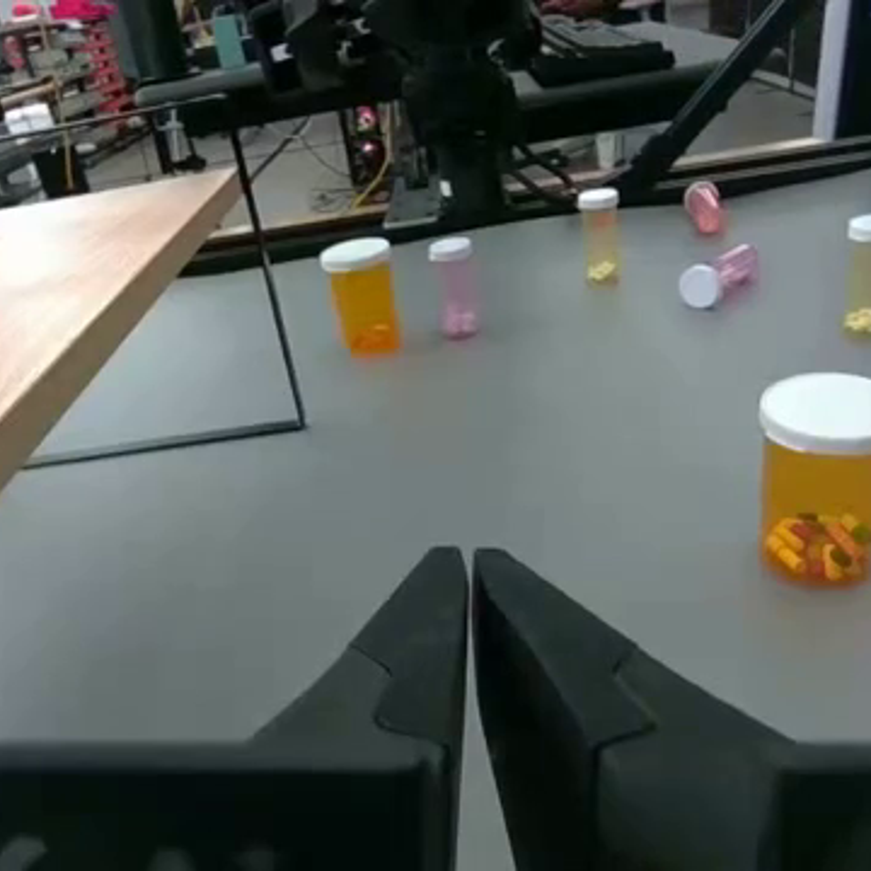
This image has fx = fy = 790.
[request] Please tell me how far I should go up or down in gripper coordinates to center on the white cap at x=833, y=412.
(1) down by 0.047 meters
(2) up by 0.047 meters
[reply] 1
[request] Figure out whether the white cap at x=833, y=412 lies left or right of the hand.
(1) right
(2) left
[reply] 1
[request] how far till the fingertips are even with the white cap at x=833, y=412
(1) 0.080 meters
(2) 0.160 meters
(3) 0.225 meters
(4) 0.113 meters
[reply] 3
